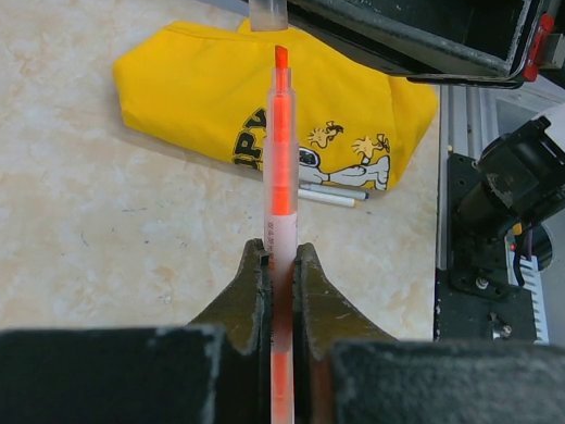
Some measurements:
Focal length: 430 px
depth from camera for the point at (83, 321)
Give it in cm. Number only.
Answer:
37.2
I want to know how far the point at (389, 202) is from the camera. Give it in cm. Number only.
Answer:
51.1
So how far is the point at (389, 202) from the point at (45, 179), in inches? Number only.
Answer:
15.0
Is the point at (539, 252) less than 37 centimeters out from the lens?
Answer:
no
